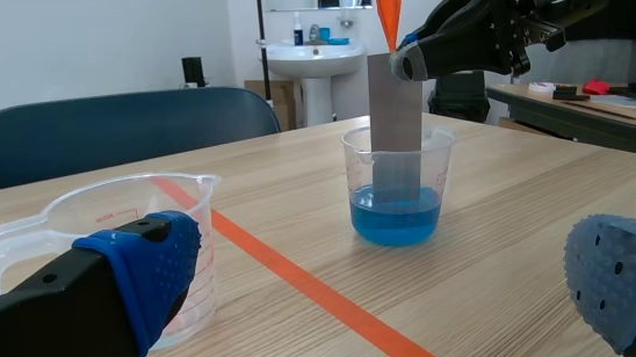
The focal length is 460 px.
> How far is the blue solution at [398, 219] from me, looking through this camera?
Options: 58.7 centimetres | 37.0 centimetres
37.0 centimetres
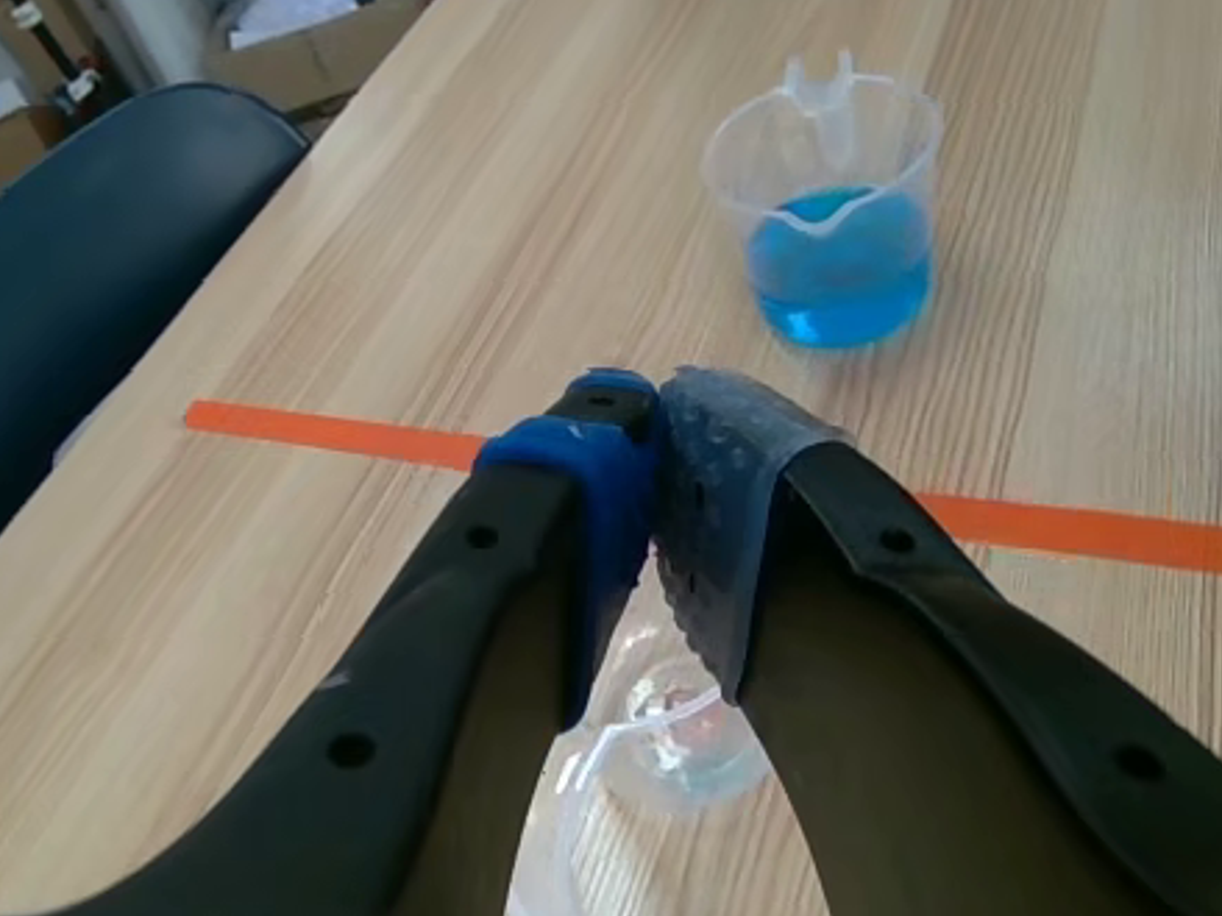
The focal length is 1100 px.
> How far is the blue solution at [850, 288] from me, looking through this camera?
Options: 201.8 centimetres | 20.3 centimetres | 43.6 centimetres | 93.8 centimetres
43.6 centimetres
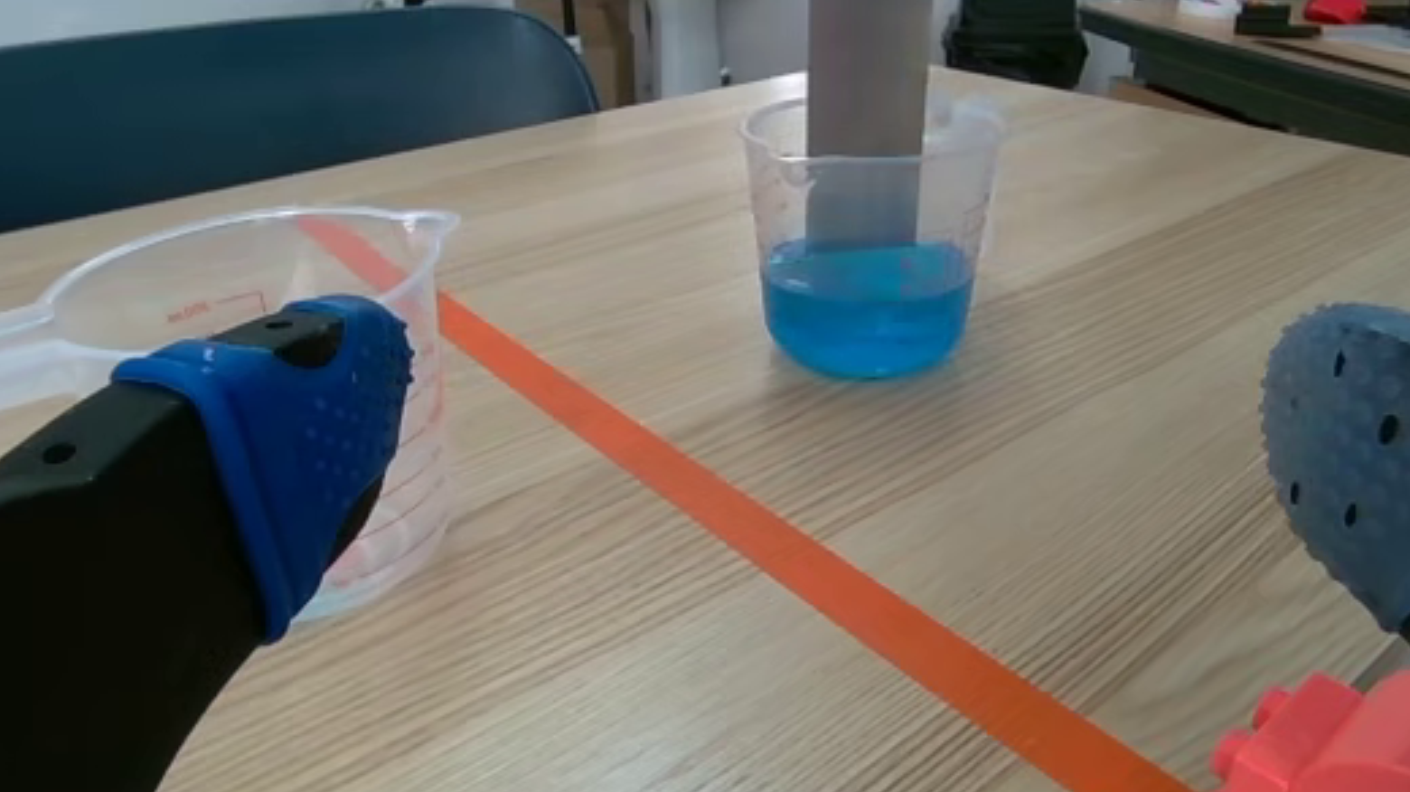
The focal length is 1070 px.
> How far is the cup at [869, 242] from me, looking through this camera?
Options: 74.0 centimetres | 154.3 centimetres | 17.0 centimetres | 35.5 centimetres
35.5 centimetres
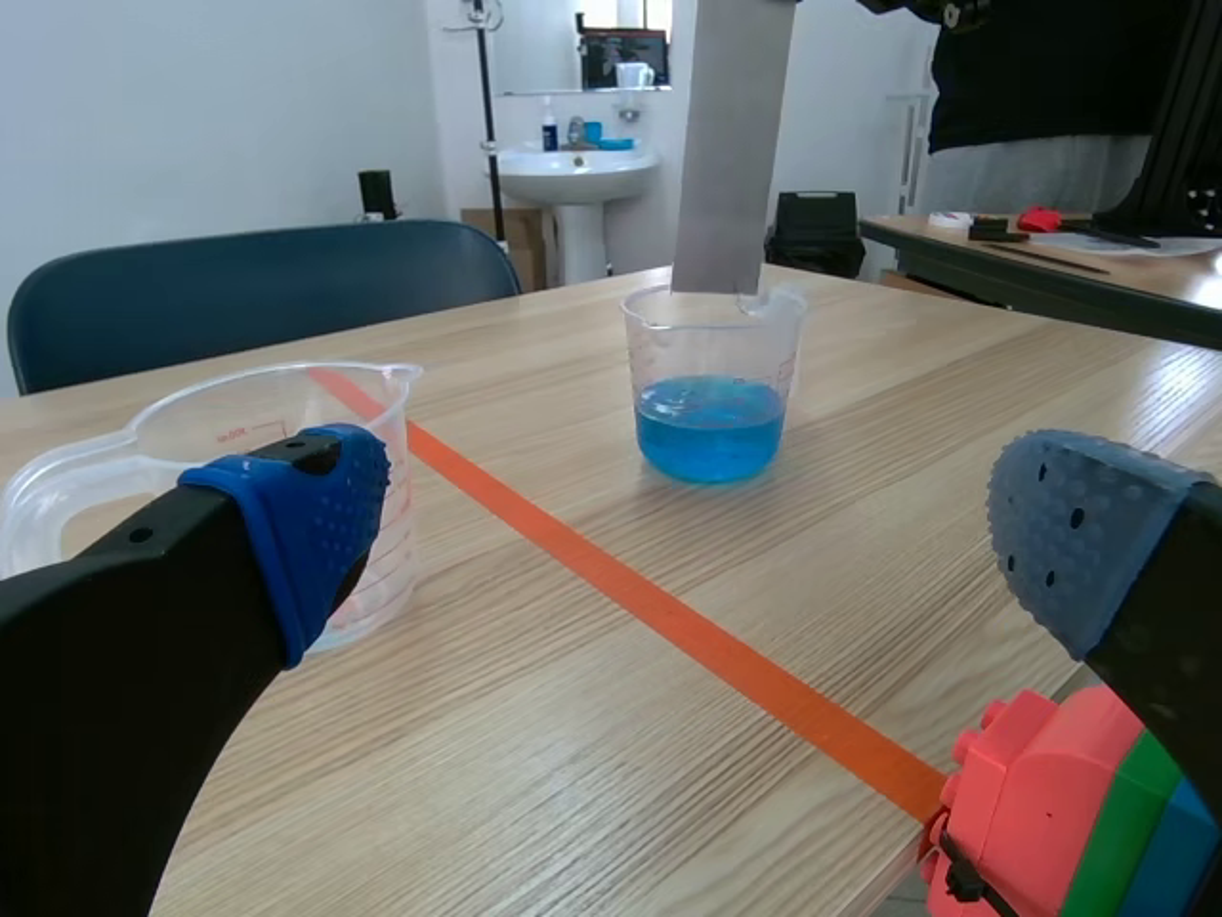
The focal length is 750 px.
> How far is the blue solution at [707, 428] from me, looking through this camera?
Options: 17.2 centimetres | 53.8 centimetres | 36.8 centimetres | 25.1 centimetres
36.8 centimetres
